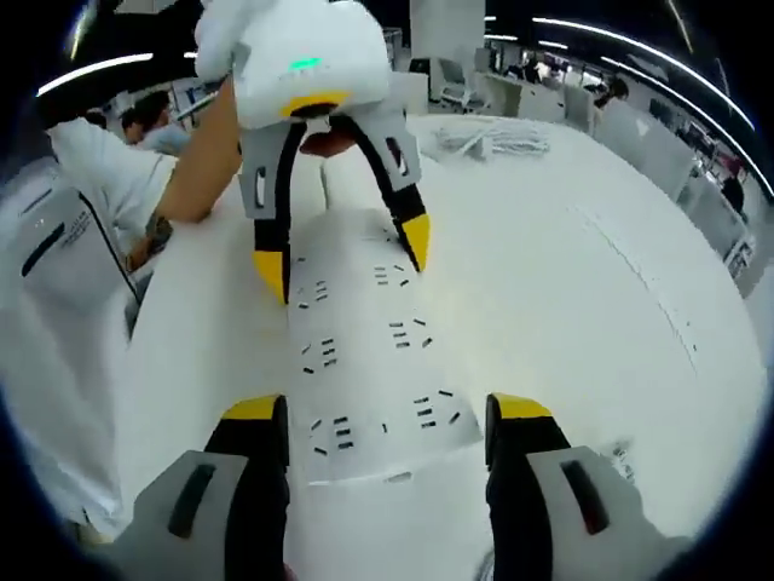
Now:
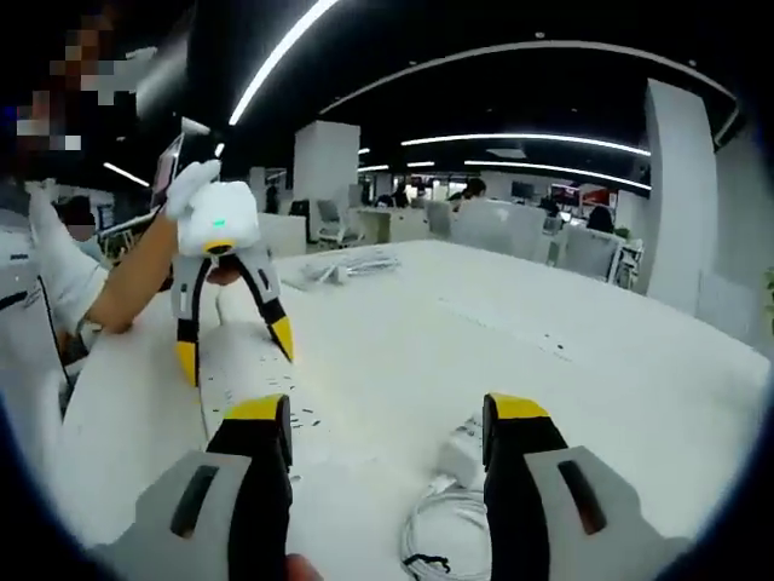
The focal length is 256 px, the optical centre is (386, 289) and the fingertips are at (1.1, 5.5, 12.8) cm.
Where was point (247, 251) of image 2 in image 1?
[367, 109]
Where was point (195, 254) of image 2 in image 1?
[267, 124]
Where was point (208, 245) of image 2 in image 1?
[291, 105]
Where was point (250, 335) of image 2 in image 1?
[368, 232]
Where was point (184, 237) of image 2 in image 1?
[242, 101]
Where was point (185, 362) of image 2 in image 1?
[268, 277]
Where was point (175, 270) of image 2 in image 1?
[245, 149]
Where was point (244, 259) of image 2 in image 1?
[363, 122]
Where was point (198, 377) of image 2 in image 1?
[288, 294]
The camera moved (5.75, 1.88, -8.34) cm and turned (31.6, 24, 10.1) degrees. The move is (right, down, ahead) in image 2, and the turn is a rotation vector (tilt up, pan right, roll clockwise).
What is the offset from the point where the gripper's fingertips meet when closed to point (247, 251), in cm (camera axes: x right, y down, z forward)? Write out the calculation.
In image 1: (367, 109)
Lens distortion: too large to triangulate
Depth by eye ≈ 23.5 cm
Right of the camera ≈ -14.4 cm
Down from the camera ≈ -3.9 cm
Offset = (right, down, depth) - fingertips = (-14.4, -3.9, 23.5) - (1.1, 5.5, 12.8) = (-15.5, -9.4, 10.7) cm
Would closing now pinch that exact spot? no
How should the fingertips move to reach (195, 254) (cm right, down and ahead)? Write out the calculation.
In image 1: (267, 124)
Lens distortion: too large to triangulate
Depth by eye ≈ 17.7 cm
Right of the camera ≈ -16.7 cm
Down from the camera ≈ -3.0 cm
Offset = (right, down, depth) - fingertips = (-16.7, -3.0, 17.7) - (1.1, 5.5, 12.8) = (-17.8, -8.5, 4.9) cm
Would closing now pinch that exact spot? no
